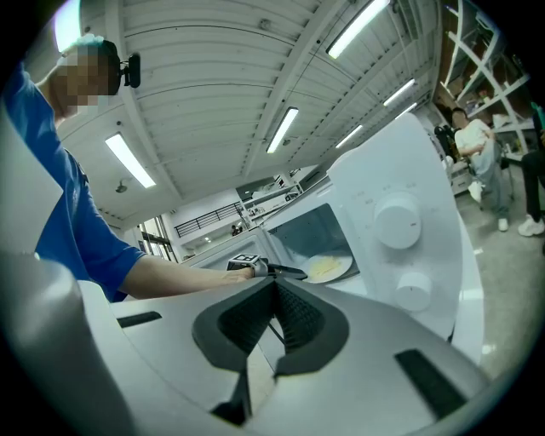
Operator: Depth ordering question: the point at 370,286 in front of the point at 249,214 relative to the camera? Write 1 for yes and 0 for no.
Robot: 1
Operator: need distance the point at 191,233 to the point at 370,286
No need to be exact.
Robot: About 4.3 meters
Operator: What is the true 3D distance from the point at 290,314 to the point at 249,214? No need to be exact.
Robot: About 3.1 meters
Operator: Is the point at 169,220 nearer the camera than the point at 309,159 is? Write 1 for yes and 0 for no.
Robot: 1
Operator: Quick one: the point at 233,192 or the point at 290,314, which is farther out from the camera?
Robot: The point at 233,192
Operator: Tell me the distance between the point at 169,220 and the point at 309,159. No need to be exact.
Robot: About 5.1 meters
